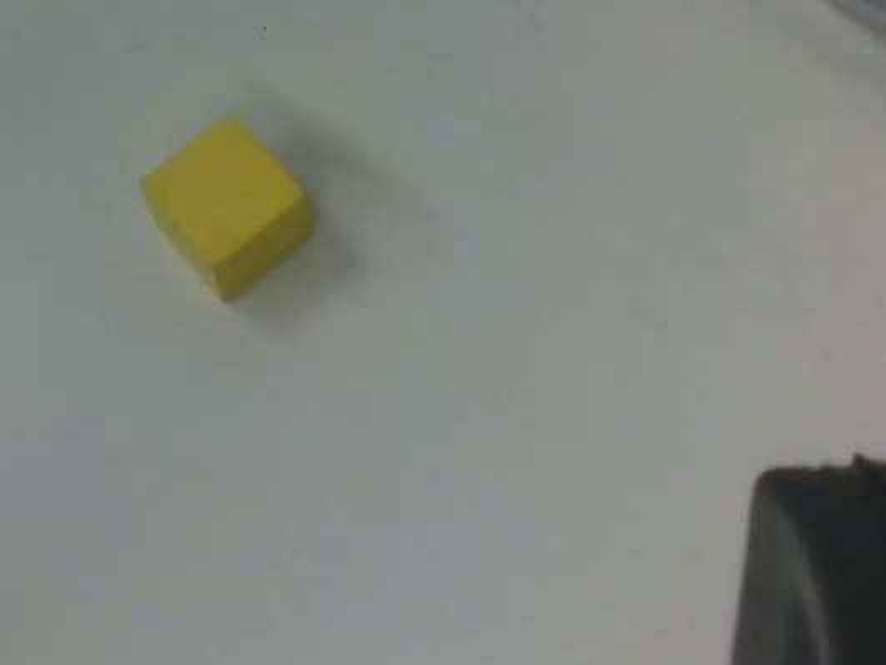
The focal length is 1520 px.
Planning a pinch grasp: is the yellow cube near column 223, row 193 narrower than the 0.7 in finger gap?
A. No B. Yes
A
